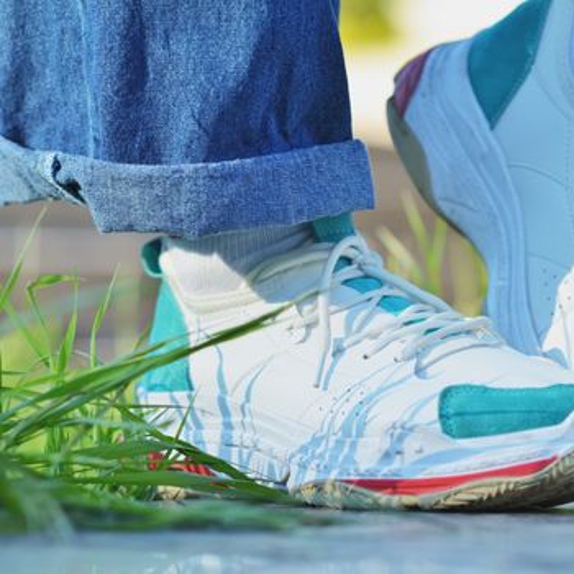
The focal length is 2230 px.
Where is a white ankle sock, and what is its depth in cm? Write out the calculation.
Position in the image: (228, 256)
Edges: (173, 273), (312, 232)
Apparent size = √((312 − 173)² + (273 − 232)²) = 145 px
Actual size ≈ 8.7 cm
Depth = focal length × actual size ÷ apparent size = 2230 × 8.7 ÷ 145 = 133.8 cm
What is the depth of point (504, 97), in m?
1.471
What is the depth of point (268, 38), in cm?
125.4
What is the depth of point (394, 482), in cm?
122.1
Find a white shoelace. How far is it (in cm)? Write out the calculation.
Position in the image: (384, 332)
Edges: (266, 273), (499, 341)
Apparent size = √((499 − 266)² + (341 − 273)²) = 243 px
Actual size ≈ 14.2 cm
Depth = focal length × actual size ÷ apparent size = 2230 × 14.2 ÷ 243 = 130.3 cm
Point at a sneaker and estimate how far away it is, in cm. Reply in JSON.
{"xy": [376, 392], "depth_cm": 126.0}
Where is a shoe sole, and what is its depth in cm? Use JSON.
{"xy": [445, 491], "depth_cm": 120.1}
